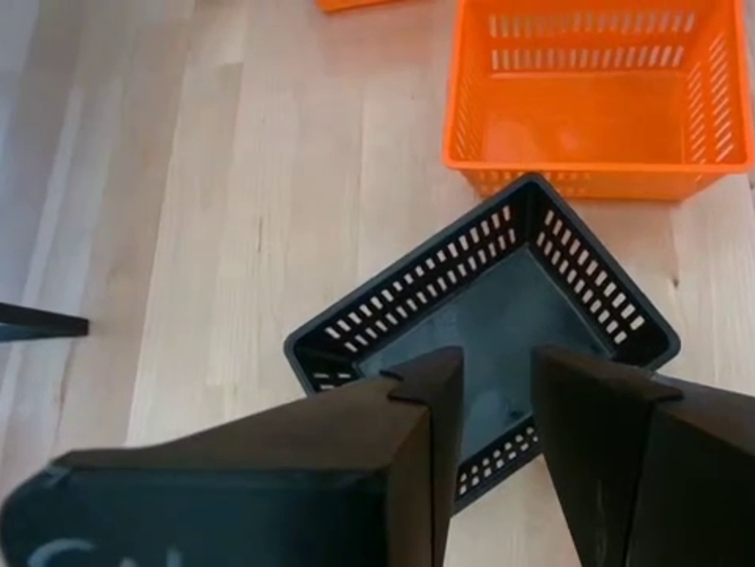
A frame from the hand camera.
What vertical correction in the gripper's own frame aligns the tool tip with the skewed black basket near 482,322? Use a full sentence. The gripper's vertical error to the skewed black basket near 482,322, expressed in its own frame, is 2.5 inches down.
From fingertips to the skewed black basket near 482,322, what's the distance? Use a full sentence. The skewed black basket near 482,322 is located 7.3 inches from the end effector's fingertips.
